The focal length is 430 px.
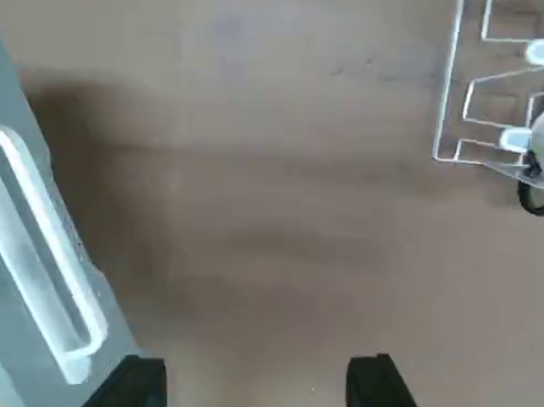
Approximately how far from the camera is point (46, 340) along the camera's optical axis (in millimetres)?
292

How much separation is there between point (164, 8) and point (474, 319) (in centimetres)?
55.3

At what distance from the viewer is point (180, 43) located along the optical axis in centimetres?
48.7

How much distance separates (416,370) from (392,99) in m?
0.384

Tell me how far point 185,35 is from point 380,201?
0.298 meters

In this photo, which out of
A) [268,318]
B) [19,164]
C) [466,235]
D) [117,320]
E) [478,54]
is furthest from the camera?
[268,318]

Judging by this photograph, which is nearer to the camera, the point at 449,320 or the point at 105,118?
the point at 105,118

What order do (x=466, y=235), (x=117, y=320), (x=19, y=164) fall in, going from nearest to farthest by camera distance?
(x=19, y=164) < (x=117, y=320) < (x=466, y=235)

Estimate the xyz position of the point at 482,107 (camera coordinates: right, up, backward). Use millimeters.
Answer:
(245, 112, -493)

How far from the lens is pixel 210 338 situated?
1.946ft

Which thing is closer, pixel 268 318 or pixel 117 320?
pixel 117 320

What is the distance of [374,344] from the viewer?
58.7 cm

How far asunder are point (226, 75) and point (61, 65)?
7.39 inches

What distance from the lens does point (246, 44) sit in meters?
0.485

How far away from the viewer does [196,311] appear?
582mm

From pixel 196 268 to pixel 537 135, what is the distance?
0.425 metres

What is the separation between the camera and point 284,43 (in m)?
0.483

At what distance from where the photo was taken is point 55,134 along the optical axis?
20.48 inches

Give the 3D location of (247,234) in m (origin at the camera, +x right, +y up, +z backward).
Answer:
(-0.031, -0.041, -0.547)

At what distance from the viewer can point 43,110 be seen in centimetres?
51.3

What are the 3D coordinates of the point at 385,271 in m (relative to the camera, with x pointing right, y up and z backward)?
(0.151, -0.090, -0.555)

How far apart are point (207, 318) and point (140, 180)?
0.680 ft
